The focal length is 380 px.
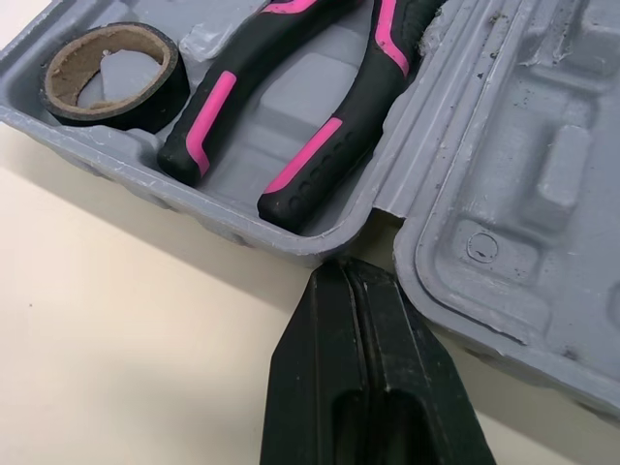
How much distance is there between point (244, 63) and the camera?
0.348 feet

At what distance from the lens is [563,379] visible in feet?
0.216

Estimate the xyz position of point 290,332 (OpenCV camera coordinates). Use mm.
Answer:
(-4, 18, 68)

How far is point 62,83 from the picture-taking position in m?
0.115

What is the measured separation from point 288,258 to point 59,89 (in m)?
0.090

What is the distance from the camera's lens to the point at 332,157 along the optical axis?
94mm

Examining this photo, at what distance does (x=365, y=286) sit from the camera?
2.88 inches

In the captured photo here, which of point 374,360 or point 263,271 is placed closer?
point 374,360

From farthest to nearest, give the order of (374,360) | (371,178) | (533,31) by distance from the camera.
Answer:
1. (533,31)
2. (371,178)
3. (374,360)

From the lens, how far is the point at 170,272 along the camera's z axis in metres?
0.104

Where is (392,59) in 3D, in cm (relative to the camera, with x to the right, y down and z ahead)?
(2.2, -4.6, 10.1)

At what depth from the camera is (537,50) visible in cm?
11.0

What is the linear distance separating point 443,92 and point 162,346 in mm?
94

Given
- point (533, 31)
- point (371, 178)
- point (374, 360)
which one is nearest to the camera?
point (374, 360)

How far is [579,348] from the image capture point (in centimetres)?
8.0

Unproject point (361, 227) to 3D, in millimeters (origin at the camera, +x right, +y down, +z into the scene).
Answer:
(11, -1, 81)

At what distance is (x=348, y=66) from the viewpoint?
0.116 m

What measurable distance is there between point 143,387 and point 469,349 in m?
0.076

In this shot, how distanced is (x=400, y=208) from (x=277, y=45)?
0.066 metres

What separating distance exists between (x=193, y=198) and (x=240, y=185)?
0.071ft

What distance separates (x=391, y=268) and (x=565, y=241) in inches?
1.65

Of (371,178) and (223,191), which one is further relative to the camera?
(223,191)
